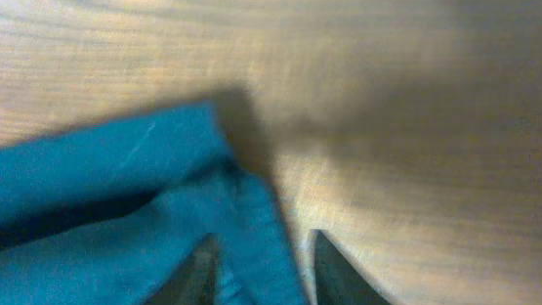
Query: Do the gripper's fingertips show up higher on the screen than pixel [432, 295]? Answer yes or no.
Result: yes
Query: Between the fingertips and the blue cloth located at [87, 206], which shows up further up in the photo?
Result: the blue cloth located at [87, 206]
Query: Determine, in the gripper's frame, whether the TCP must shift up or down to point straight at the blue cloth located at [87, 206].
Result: down
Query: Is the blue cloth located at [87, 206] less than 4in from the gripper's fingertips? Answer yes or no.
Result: no
